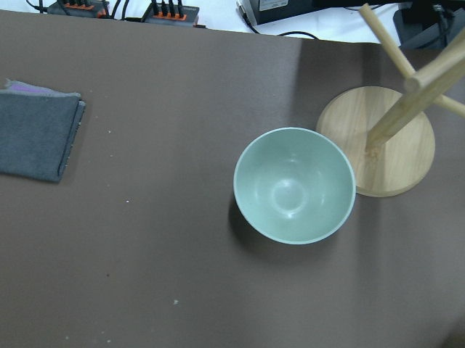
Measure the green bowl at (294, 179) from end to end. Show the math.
True size ≈ 13.5 cm
Edges: (234, 185), (355, 185)
Size in the image = 355 − 234 = 121 px
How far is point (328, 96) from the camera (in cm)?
46.4
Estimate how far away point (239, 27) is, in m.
0.62
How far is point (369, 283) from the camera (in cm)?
39.8
